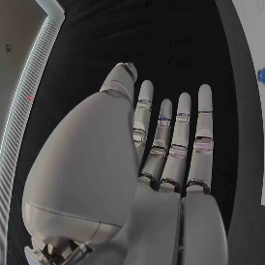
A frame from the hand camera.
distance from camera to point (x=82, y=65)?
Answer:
~89.2cm
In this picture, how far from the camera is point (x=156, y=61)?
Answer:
~65.1cm
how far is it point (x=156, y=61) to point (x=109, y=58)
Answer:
~32.5cm
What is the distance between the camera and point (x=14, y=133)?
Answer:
~98.0cm
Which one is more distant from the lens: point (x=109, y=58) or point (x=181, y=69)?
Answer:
Point (x=109, y=58)
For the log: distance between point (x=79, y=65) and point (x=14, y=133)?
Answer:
~92.0cm
